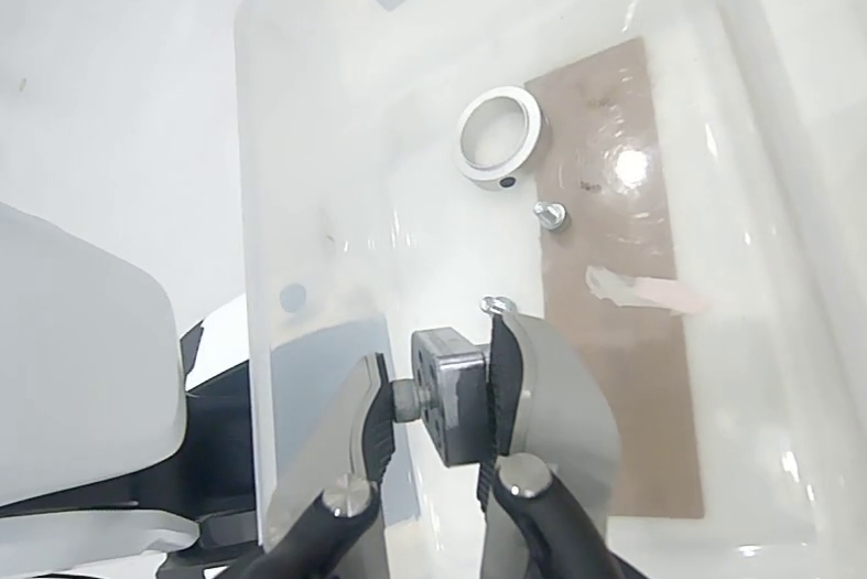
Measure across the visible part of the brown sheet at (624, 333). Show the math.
Physical span ≈ 21.7 cm
Opposite edges: (571, 64), (661, 518)
Span in pixels = √((661 - 571)² + (518 - 64)²) = 463 px
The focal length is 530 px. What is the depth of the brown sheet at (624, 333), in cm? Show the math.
Distance = focal length × physical span / span in pixels = 530 × 21.7 / 463 = 24.8 cm
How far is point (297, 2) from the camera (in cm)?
24.9
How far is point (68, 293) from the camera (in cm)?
29.3
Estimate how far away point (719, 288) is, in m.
0.218
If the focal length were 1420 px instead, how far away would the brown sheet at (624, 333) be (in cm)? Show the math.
Distance = focal length × physical span / span in pixels = 1420 × 21.7 / 463 = 66.6 cm
